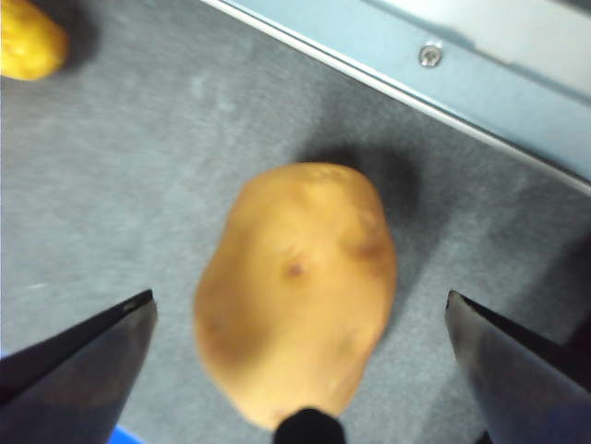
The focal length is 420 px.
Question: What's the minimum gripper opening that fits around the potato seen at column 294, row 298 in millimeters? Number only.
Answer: 56

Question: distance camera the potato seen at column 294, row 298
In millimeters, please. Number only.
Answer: 116

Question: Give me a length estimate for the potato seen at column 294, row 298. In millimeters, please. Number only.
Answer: 82

